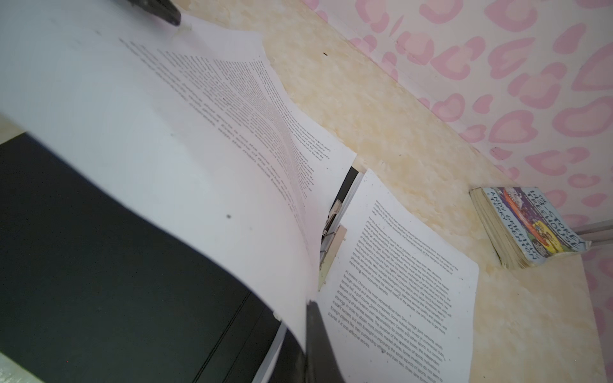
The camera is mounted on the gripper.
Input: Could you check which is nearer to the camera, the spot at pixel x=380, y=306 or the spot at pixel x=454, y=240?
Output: the spot at pixel x=380, y=306
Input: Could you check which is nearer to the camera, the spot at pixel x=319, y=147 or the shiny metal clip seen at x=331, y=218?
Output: the shiny metal clip seen at x=331, y=218
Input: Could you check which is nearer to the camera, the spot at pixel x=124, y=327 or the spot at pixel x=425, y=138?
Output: the spot at pixel x=124, y=327
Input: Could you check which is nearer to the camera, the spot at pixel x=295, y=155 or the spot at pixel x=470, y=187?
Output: the spot at pixel x=295, y=155
